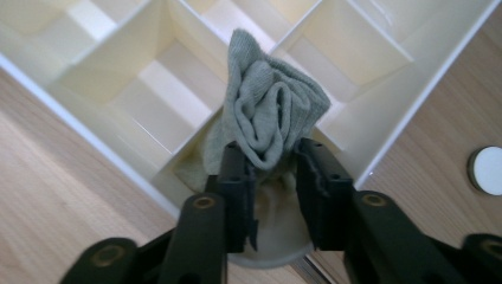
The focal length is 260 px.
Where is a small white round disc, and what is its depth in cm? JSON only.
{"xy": [486, 161], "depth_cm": 18.7}
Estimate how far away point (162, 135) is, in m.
0.16
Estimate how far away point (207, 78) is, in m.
0.16
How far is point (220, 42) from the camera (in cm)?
12.7
